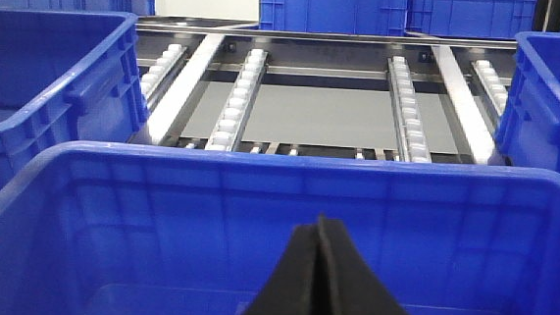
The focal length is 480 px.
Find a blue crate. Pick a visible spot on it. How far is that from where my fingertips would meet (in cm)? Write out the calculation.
Where the fingertips would meet: at (318, 259), depth ≈ 11.7 cm
Blue crate: at (297, 3), depth ≈ 132.2 cm
Ahead = object depth - fingertip depth = 132.2 - 11.7 = 120.5 cm
Right of the fingertips ≈ -4.9 cm
Down from the fingertips ≈ -37.6 cm
Total distance = √(ahead² + right² + down²) = √(120.5² + (-4.9)² + (-37.6)²) = 126.3 cm
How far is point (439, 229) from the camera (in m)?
0.408
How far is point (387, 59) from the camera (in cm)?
100.9
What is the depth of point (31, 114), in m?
0.446
